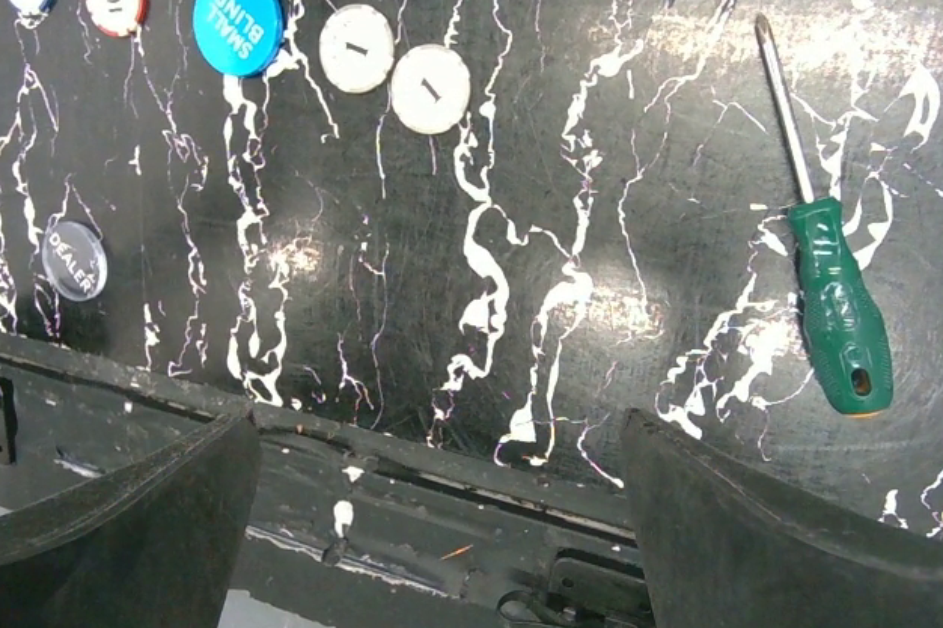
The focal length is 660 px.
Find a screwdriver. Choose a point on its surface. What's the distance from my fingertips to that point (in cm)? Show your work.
Where the fingertips would meet: at (437, 421), depth: about 14.9 cm
Screwdriver: at (845, 335), depth: about 24.9 cm
Ahead = object depth - fingertip depth = 24.9 - 14.9 = 10.0 cm
Right of the fingertips: about 15.5 cm
Down from the fingertips: about -2.0 cm
Total distance = sqrt(ahead^2 + right^2 + down^2) = sqrt(10.0^2 + 15.5^2 + (-2.0)^2) = 18.6 cm
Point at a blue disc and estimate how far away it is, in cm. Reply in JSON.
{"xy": [238, 21], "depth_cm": 32.3}
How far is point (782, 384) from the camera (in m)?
0.28
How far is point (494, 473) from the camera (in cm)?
35.0
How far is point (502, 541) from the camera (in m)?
0.36
